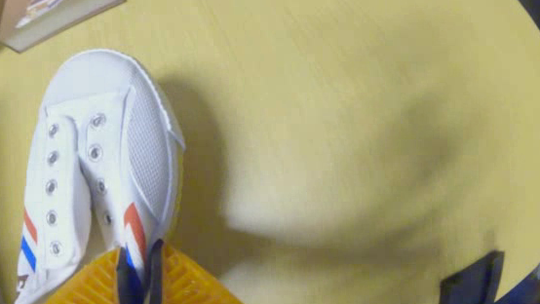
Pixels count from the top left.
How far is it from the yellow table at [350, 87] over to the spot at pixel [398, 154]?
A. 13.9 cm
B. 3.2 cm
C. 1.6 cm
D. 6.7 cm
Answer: D
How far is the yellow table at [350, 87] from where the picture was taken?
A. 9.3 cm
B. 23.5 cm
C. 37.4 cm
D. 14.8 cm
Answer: B
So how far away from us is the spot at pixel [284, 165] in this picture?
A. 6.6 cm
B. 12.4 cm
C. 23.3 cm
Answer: C
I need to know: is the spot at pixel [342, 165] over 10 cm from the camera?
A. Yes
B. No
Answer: A
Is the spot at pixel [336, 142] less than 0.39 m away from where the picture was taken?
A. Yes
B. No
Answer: A
